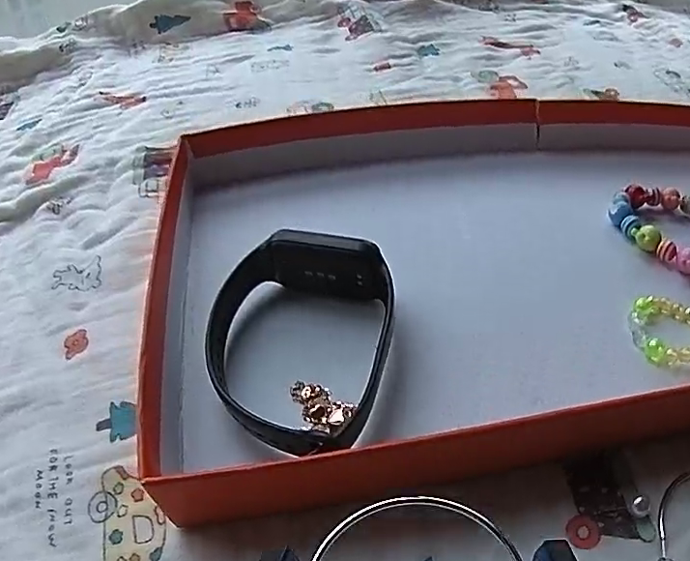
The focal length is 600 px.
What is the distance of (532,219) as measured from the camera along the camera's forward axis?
26.2cm

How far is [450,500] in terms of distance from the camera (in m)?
0.165

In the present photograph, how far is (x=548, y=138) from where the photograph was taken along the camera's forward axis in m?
0.306

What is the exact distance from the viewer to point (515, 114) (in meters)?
0.300

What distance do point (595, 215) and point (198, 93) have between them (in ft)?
0.842

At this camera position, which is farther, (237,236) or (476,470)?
(237,236)

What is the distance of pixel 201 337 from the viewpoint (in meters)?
0.220

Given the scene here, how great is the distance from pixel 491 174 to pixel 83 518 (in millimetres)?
237

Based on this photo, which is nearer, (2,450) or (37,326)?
(2,450)

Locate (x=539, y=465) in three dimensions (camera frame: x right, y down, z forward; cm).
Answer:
(6.1, 5.7, 17.2)

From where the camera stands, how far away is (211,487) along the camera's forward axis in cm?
14.8

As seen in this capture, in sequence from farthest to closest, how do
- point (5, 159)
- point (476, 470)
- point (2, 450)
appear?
point (5, 159) > point (2, 450) > point (476, 470)

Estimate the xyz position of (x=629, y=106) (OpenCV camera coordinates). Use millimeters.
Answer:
(155, -105, 299)

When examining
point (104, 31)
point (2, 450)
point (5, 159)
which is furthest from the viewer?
point (104, 31)

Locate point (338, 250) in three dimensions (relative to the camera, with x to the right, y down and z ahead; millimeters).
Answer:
(-2, -11, 213)

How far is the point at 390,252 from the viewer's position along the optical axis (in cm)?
24.8

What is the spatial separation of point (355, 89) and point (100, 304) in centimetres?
21.1

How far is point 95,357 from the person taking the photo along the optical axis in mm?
218

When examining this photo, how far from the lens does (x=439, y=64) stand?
396 millimetres

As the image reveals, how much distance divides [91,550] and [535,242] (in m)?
0.211

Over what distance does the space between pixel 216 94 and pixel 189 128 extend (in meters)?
0.044

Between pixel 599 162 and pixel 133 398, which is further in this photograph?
pixel 599 162

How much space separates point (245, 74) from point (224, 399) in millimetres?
276
